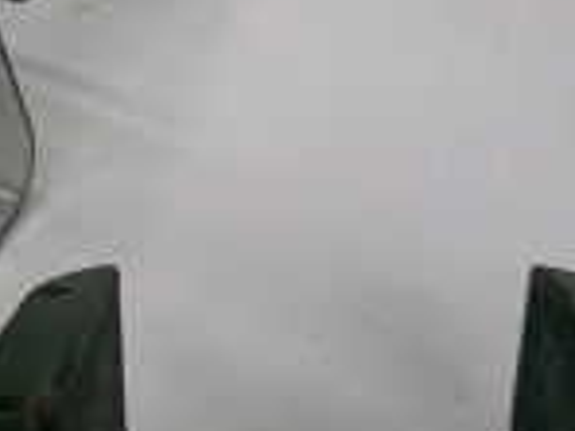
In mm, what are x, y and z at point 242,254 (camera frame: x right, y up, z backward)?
(-9, -8, -162)

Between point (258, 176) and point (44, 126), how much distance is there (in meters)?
0.047

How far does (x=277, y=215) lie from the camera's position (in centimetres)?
16.7

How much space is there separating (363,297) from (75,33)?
0.299ft

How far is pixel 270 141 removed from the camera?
0.177 meters

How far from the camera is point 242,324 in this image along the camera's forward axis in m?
0.154

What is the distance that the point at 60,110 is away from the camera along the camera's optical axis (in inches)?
7.13

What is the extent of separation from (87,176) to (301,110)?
1.83 inches

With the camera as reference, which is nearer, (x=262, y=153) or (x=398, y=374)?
(x=398, y=374)

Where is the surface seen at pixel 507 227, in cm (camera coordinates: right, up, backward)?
(4.2, -0.3, -16.6)

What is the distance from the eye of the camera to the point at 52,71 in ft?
0.615

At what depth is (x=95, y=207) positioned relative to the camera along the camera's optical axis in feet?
0.549

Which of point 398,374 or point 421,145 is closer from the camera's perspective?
point 398,374

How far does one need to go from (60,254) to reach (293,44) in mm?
70

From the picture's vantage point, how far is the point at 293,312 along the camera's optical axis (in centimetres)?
15.5

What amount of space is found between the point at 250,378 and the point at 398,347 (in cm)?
2.7

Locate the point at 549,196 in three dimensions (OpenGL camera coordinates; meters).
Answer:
(0.051, 0.003, -0.170)

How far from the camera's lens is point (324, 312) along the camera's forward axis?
15.5 centimetres

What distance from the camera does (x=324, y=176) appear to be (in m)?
0.172

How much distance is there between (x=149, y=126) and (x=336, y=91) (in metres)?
0.040
